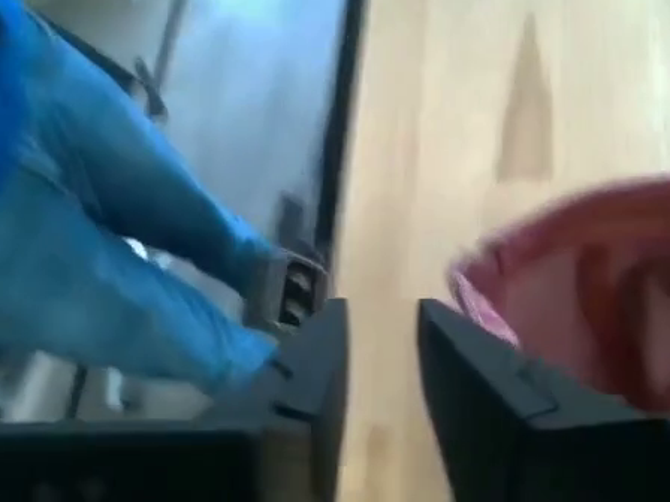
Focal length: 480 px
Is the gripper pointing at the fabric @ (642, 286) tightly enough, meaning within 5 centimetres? no
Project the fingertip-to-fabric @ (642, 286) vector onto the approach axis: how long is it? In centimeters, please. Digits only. 7.8
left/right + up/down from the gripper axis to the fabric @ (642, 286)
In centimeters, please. right by 10.9; down by 3.1
